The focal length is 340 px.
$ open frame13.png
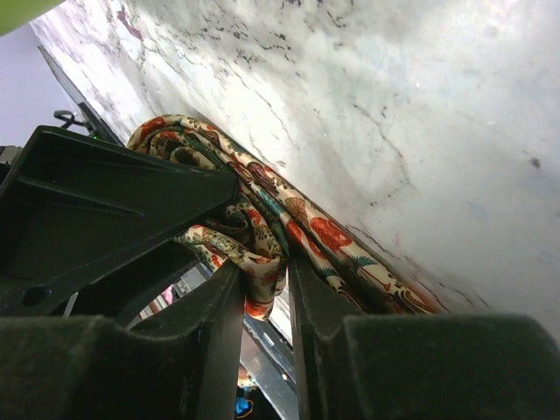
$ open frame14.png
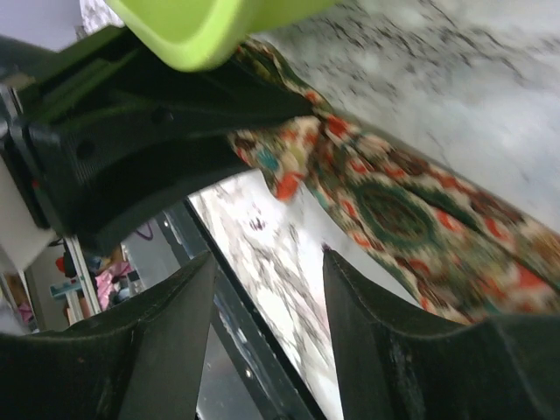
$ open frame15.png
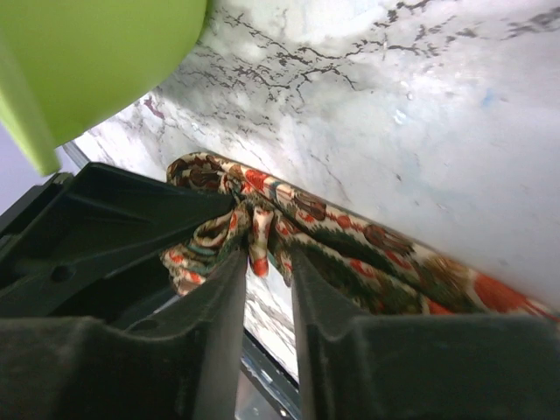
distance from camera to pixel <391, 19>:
8.3 centimetres
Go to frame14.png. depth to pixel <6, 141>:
12.5 centimetres
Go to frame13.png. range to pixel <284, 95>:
9.7 centimetres
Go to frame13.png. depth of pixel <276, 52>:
9.0 centimetres
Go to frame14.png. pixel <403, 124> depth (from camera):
14.5 centimetres
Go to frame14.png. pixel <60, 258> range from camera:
246.0 centimetres
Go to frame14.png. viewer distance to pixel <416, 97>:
13.7 centimetres
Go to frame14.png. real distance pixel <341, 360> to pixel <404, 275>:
6.7 centimetres
